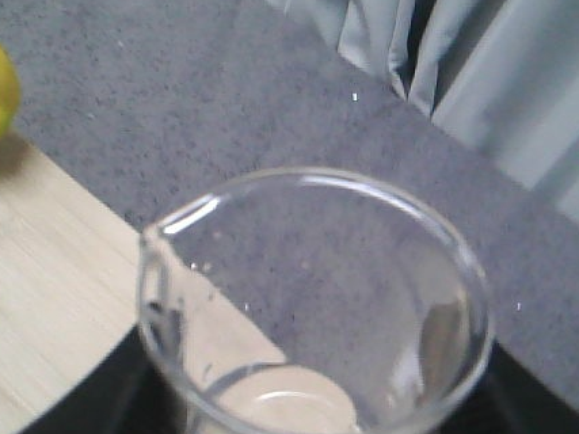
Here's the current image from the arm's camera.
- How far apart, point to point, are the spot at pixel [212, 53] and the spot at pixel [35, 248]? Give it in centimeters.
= 26.3
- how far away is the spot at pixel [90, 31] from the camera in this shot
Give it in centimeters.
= 47.3
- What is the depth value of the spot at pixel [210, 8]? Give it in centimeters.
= 57.0
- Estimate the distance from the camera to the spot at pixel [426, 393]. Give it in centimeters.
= 10.9
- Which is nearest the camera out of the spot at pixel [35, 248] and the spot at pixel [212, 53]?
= spot at pixel [35, 248]
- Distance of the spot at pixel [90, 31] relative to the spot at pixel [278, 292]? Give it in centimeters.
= 38.4
